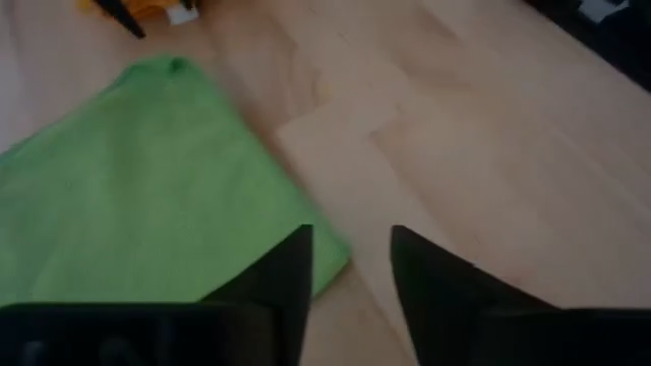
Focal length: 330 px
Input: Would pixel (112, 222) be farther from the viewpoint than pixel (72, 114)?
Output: No
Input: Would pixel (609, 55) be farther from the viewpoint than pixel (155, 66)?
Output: No
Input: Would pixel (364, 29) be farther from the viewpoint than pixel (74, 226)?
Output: Yes
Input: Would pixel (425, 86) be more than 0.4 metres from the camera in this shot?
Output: No
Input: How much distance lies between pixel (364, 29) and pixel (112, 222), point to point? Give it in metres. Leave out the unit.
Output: 0.201
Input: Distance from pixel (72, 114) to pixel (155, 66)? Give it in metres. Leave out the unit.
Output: 0.064
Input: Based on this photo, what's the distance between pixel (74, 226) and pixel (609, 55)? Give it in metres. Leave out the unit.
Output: 0.332
